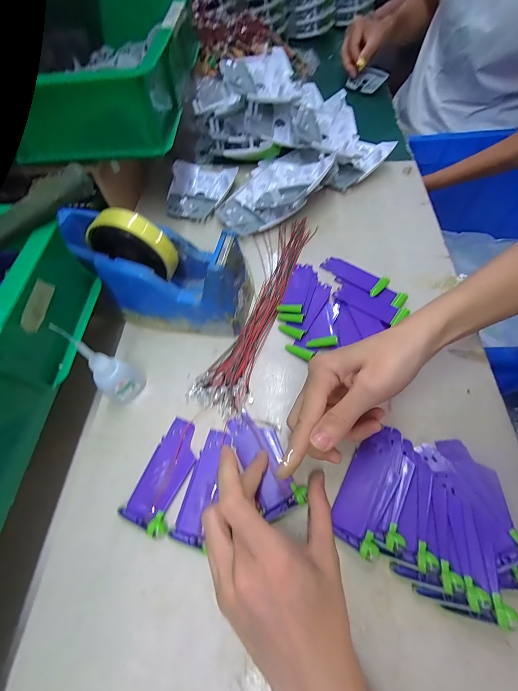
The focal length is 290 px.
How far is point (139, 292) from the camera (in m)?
0.26
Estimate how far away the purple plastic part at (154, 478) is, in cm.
25.5
